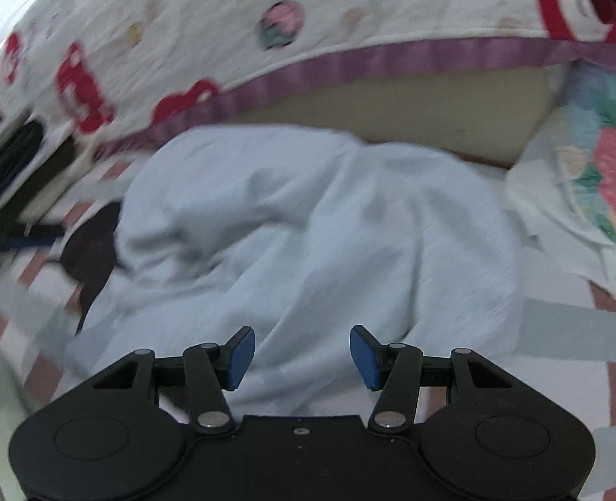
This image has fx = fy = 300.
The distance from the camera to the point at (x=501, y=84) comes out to 11.4 inches.
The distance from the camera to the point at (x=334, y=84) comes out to 14.6 inches.
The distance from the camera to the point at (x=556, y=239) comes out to 10.6 inches.
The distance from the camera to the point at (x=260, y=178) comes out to 10.6 inches.
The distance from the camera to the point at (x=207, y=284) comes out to 10.8 inches.
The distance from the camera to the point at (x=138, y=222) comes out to 13.3 inches.
